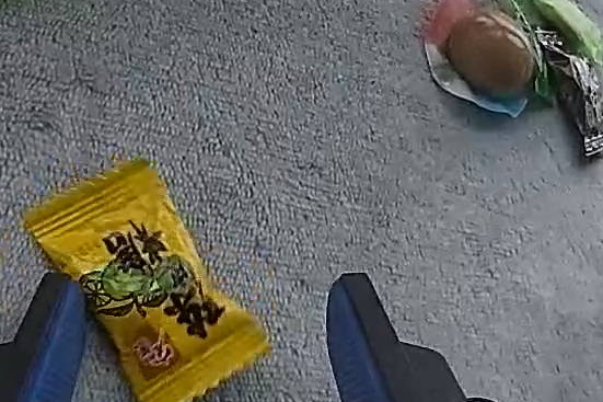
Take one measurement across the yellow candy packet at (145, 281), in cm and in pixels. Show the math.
Physical size ≈ 4.8 cm
Edges: (82, 181), (213, 386)
Size in the image = √((213 − 82)² + (386 − 181)²) = 243 px
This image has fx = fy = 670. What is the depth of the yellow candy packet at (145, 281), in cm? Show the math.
Depth = focal length × physical size / size in the image = 670 × 4.8 / 243 = 13.2 cm
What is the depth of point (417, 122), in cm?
17.9
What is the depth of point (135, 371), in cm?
12.2
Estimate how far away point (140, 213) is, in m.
0.134
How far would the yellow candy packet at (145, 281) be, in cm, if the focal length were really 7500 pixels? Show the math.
Depth = focal length × physical size / size in the image = 7500 × 4.8 / 243 = 148.1 cm
